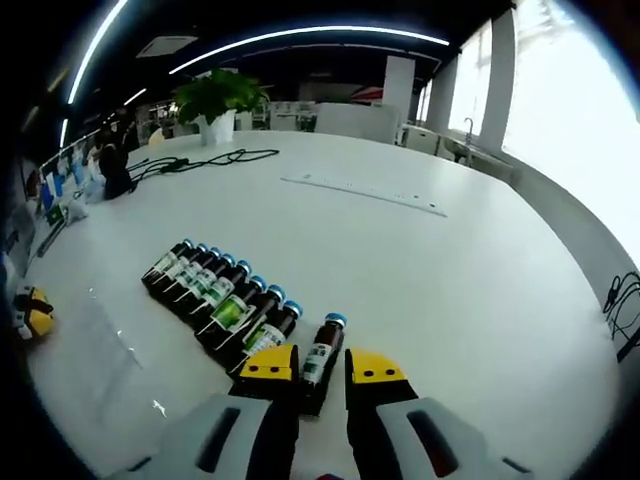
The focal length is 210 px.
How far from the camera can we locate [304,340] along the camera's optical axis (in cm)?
13.8

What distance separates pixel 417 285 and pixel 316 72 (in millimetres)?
6221

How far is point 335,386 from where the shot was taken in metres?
0.112

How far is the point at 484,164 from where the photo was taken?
1181 mm

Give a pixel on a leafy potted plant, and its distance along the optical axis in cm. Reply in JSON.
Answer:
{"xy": [212, 100], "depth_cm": 51.2}

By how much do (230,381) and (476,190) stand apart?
64.1 cm

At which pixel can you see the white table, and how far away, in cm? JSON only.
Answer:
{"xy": [430, 270], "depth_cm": 20.5}

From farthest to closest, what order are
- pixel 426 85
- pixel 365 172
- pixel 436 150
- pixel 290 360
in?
pixel 426 85 > pixel 436 150 > pixel 365 172 > pixel 290 360

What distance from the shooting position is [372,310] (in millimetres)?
163

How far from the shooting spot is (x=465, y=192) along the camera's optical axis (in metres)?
0.432

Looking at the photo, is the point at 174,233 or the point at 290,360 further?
the point at 174,233

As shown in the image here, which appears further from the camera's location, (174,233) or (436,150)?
(436,150)

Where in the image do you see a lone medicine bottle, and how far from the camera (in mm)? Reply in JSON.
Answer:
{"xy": [320, 361], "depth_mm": 106}

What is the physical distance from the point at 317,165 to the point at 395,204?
0.216m

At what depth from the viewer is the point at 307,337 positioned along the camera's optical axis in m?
0.140

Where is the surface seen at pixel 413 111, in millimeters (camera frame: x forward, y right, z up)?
(4426, 2239, 3555)

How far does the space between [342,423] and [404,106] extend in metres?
5.685

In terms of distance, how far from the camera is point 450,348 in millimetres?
133

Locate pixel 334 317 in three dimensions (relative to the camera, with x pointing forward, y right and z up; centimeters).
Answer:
(14.0, 0.4, -4.9)

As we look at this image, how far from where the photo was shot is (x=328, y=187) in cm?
35.1
